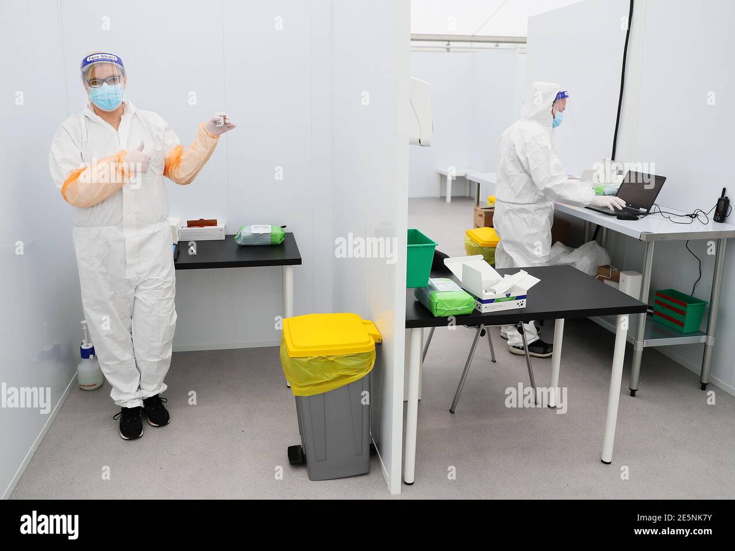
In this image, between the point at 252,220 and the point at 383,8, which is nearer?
the point at 383,8

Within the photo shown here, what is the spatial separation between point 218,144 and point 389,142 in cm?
154

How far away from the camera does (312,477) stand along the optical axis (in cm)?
234

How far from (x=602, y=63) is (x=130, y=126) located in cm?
308

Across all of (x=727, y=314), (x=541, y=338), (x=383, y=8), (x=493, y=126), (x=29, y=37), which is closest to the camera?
(x=383, y=8)

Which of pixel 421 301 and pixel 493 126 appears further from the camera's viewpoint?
pixel 493 126

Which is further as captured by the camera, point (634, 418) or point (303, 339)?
point (634, 418)

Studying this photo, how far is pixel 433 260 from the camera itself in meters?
2.71

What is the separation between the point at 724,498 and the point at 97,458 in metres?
2.47

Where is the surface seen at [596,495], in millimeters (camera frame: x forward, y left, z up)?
(2297, -869, -836)

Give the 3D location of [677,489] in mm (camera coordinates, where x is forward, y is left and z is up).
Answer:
(2323, -1191, -823)

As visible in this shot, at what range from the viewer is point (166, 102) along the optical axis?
320cm

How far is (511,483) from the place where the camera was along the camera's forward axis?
2.36 metres

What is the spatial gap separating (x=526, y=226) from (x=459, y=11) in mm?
5074

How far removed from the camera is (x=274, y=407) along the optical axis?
9.65 ft

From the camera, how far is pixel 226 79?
324 cm

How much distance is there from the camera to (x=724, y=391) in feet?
10.3

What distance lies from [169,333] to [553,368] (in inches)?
73.6

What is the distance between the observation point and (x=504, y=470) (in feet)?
8.02

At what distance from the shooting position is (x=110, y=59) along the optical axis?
238 centimetres

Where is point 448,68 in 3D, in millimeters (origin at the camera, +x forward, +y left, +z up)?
(8815, -1177, 3015)

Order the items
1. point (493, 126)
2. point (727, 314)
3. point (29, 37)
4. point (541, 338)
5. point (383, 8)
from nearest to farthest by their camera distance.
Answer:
point (383, 8), point (29, 37), point (727, 314), point (541, 338), point (493, 126)

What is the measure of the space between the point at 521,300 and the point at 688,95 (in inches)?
73.4
